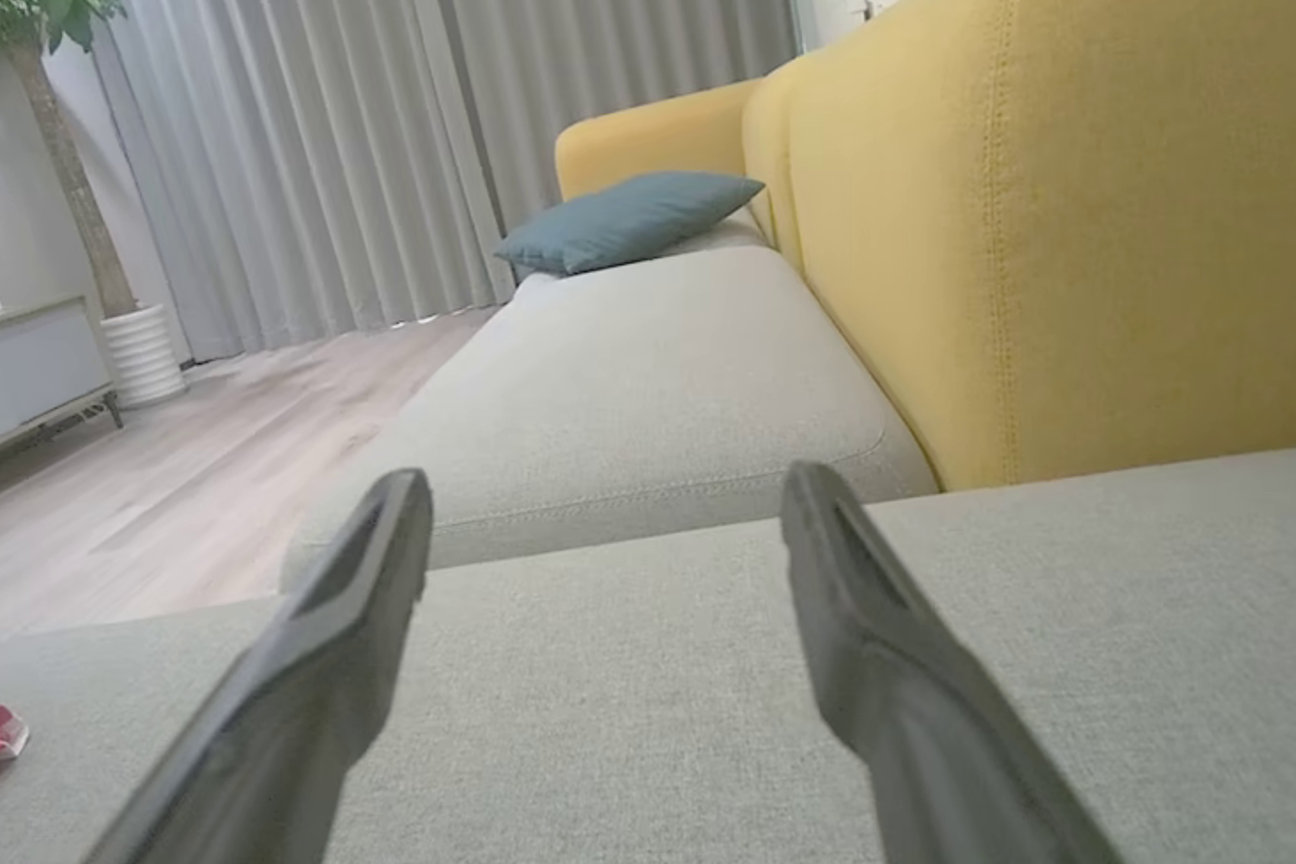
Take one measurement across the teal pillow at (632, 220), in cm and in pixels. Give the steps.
Real size ≈ 52.7 cm
Opposite edges: (515, 263), (748, 179)
Size in the image = √((748 − 515)² + (263 − 179)²) = 248 px
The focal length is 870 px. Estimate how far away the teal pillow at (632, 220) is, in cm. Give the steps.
Distance = focal length × real size ÷ size in the image = 870 × 52.7 ÷ 248 = 184.9 cm
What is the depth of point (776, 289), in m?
1.214
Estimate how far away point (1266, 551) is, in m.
0.363
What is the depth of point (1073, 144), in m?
0.521
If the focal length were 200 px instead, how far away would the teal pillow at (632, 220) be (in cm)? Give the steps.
Distance = focal length × real size ÷ size in the image = 200 × 52.7 ÷ 248 = 42.5 cm
